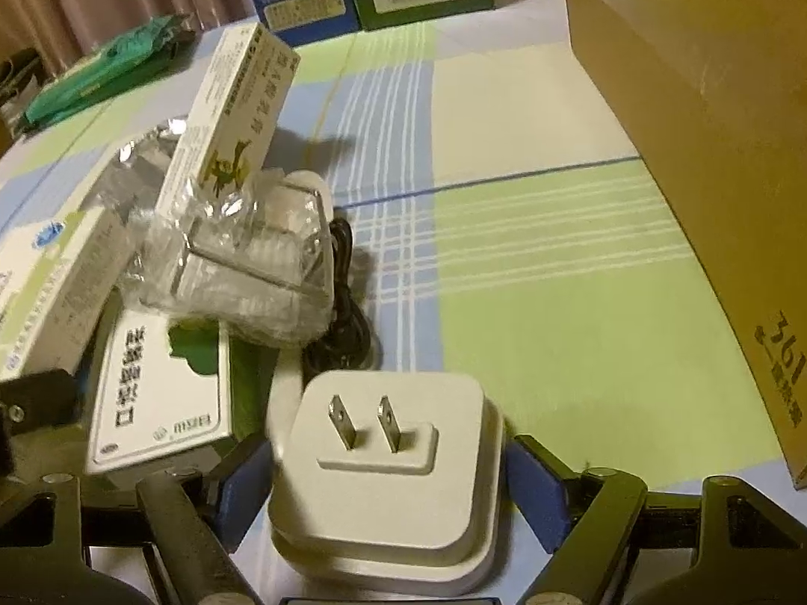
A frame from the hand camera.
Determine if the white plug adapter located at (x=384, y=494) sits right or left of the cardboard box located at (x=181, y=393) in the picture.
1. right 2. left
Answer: 1. right
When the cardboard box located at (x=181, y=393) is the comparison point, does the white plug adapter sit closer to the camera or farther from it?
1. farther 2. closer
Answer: 2. closer
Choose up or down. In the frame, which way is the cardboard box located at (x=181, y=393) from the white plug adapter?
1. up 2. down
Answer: 1. up
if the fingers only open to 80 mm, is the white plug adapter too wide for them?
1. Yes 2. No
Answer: 2. No
